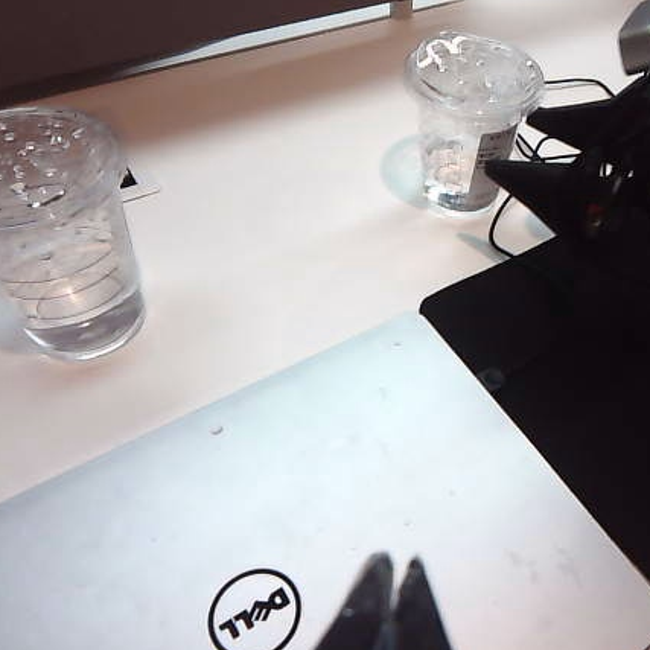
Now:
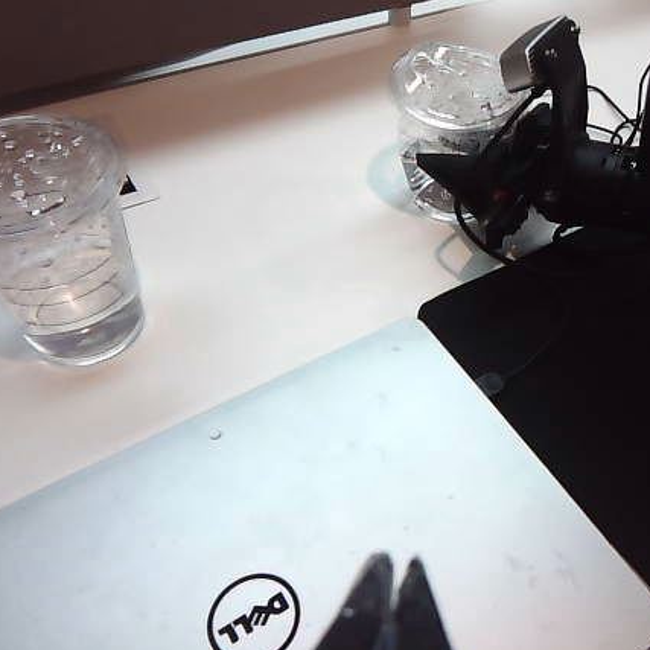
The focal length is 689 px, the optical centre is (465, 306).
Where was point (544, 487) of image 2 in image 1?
[545, 484]
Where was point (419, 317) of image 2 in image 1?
[420, 312]
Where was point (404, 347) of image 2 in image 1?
[405, 343]
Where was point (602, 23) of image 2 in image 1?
[603, 17]
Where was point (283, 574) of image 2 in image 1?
[284, 570]
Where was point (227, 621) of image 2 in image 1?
[228, 617]
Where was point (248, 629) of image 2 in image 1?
[249, 624]
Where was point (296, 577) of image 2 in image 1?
[296, 573]
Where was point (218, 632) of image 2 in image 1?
[219, 628]
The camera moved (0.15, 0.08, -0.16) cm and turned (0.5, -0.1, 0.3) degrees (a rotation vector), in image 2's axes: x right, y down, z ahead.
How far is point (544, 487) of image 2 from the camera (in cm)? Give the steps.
Match in image 1: (545, 484)
Lens distortion: small
Corrected for the turn = (545, 484) rotated by (-0.5, 0.1, -0.3) degrees = (547, 490)
Shift in x = 547 − 544 = 3 px, too small to triangulate
Estimated depth ≈ 37.3 cm
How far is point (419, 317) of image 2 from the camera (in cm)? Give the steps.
Match in image 1: (420, 312)
Lens distortion: small
Corrected for the turn = (420, 312) rotated by (-0.5, 0.1, -0.3) degrees = (421, 318)
Shift in x = 421 − 419 = 2 px, too small to triangulate
Estimated depth ≈ 46.3 cm
